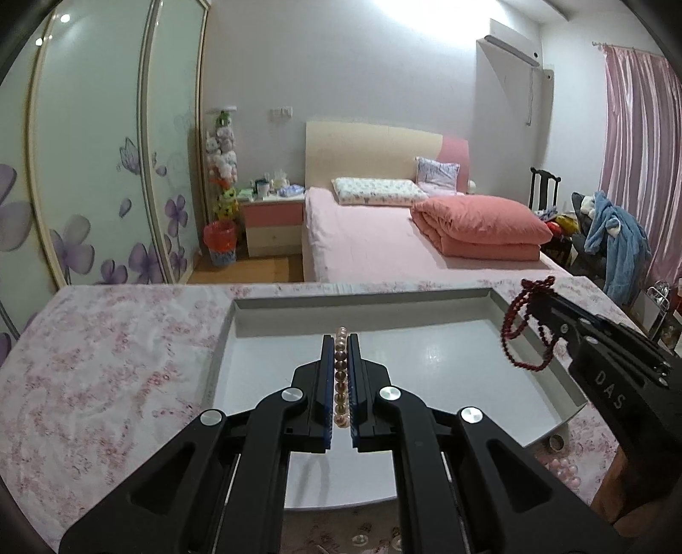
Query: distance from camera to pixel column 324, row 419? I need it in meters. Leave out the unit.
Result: 0.071
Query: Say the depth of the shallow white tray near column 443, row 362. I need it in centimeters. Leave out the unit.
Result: 24.8
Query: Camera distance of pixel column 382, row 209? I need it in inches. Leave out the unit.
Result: 66.6
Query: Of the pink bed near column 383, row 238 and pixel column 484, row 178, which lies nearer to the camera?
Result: pink bed near column 383, row 238
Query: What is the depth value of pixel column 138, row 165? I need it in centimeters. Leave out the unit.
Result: 98.5
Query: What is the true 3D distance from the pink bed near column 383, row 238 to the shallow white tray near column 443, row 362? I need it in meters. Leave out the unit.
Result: 1.096
